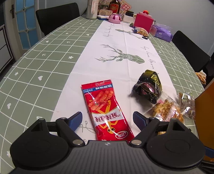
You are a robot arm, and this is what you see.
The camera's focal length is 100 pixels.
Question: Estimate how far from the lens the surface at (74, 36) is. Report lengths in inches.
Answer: roughly 14.3 inches

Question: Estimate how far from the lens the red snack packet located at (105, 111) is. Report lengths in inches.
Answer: roughly 6.7 inches

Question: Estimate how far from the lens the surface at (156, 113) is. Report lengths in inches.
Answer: roughly 6.6 inches

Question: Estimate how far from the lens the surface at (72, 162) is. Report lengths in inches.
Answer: roughly 1.5 inches

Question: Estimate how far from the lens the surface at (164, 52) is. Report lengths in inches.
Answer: roughly 16.7 inches

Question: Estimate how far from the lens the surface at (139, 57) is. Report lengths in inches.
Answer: roughly 12.9 inches

